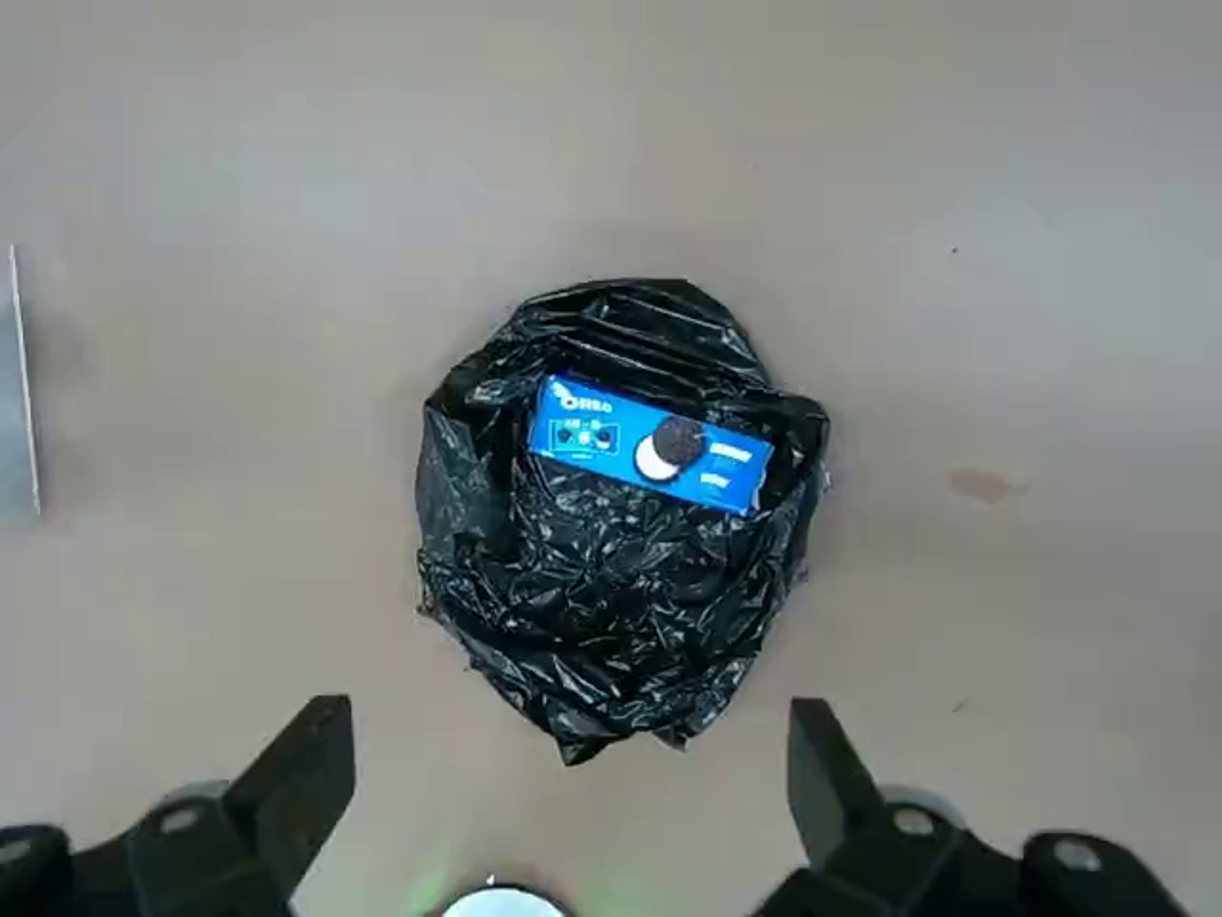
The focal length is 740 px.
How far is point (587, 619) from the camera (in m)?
0.650
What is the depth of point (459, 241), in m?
0.585
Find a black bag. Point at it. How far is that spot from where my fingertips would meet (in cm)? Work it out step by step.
Where the fingertips would meet: pixel (574, 709), depth ~ 15.6 cm
Black bag: pixel (613, 591), depth ~ 64.3 cm
Forward = object depth - fingertip depth = 64.3 - 15.6 = 48.7 cm
Right of the fingertips ~ 0.8 cm
Down from the fingertips ~ 5.5 cm
Distance = sqrt(forward**2 + right**2 + down**2) = sqrt(48.7**2 + 0.8**2 + 5.5**2) = 49.0 cm
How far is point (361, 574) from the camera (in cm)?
65.3
